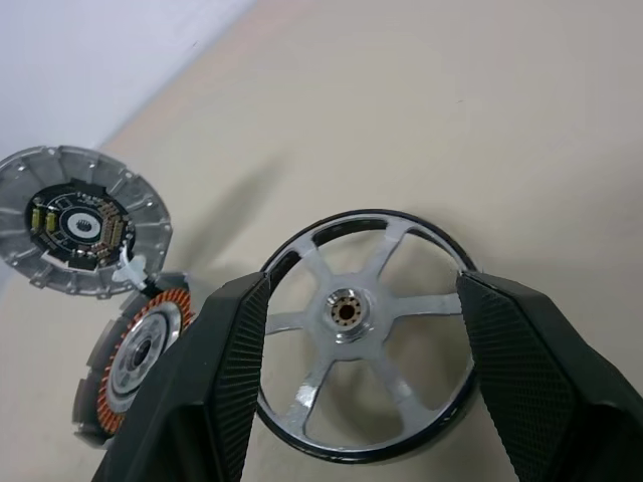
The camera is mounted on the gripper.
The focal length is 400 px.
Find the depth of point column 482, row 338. 3.5 inches
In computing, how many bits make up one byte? Eight bits
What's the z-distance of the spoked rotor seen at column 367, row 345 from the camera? 5.1 inches
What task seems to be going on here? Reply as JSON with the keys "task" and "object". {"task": "grasping or placing a part, possibly for motor assembly or disassembly", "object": "six-spoked metal wheel with a black rim"}
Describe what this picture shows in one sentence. Two black gripper fingers are on either side of a metal six-spoked wheel with a black rim on a pale surface, with a round part holding a circuit board and a ring of copper-coloured windings to the left.
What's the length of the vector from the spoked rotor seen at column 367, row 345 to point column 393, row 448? 1.2 inches
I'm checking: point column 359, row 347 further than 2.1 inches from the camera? yep
